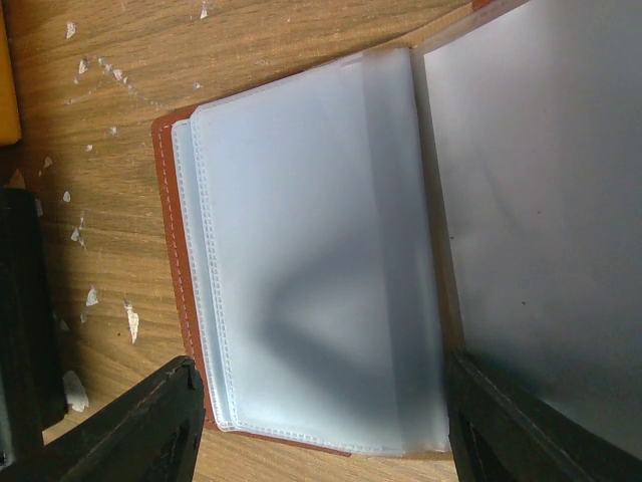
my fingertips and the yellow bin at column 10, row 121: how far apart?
It's 165mm.
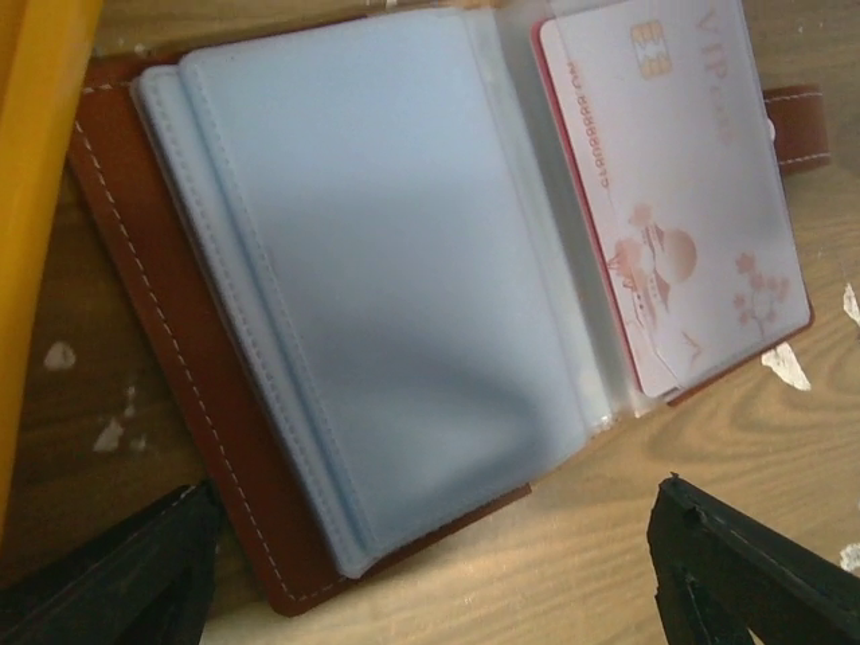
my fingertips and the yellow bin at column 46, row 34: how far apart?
It's 88mm.
